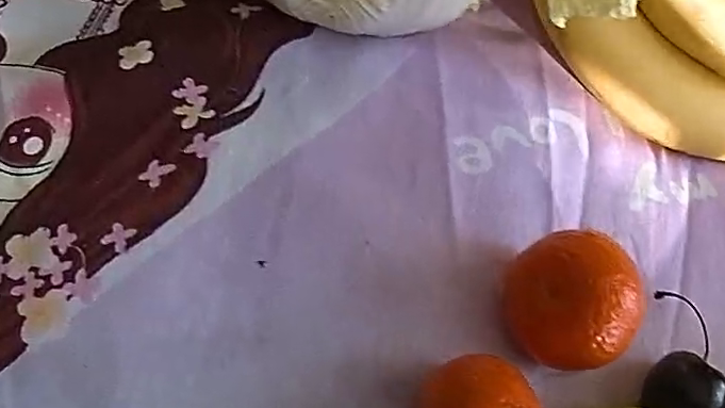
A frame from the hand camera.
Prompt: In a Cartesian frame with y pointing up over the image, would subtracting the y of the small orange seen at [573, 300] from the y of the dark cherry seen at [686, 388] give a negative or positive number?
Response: Negative.

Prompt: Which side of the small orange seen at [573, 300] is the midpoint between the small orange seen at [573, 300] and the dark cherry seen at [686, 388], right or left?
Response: Right.

